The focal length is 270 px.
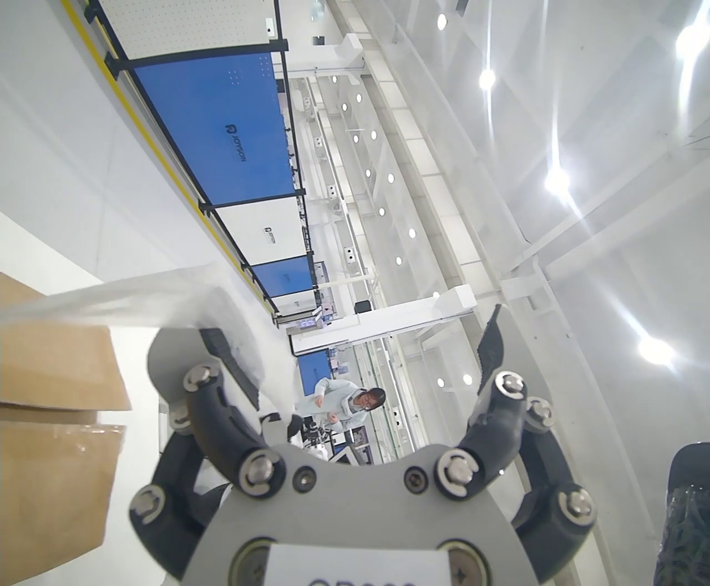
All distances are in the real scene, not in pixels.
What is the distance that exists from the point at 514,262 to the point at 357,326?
332.8 cm

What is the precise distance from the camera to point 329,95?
798.3 cm

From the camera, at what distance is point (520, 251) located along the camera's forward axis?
187.77 inches

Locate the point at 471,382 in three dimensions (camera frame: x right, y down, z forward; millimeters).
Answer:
(2383, 1958, 5764)

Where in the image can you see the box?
(50, 387)

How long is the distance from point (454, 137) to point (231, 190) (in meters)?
4.913

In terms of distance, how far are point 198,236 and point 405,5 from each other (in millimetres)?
7386

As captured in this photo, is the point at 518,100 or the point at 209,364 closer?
the point at 209,364

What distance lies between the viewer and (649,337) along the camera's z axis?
10.949 ft

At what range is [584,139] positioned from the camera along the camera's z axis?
141.10 inches

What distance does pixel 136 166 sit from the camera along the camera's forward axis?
1.694 meters

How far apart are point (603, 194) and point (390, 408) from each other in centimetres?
661.8

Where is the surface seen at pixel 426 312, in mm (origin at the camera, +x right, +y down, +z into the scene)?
(1352, 415, 5554)

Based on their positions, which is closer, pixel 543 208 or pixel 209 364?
pixel 209 364

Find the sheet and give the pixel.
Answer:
(138, 303)

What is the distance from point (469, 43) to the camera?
15.496ft

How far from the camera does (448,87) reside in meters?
5.432

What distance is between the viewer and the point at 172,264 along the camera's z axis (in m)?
1.960

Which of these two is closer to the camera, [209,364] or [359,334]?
[209,364]
